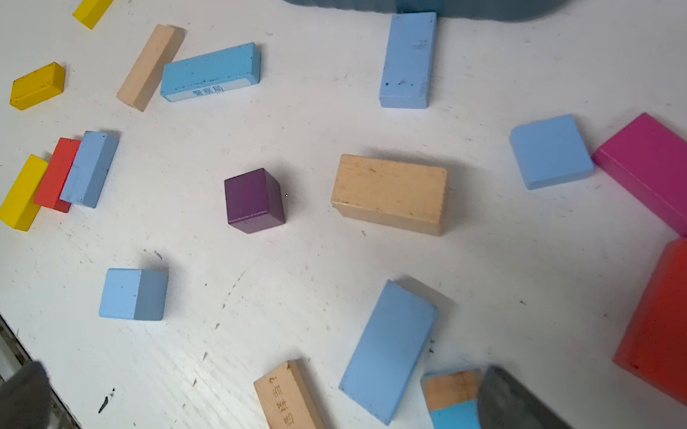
Work out how far point [229, 375] is from the camera's viewpoint. approximately 25.8 cm
Let me know the depth of point [331, 361]. approximately 24.9 cm
Estimate the distance from the camera to point [310, 374]. approximately 25.0 cm
How far away does point [473, 41] sit from the point where this was shot? approximately 27.7 cm
whether point [119, 358] is farther from the viewer than point [372, 214] yes
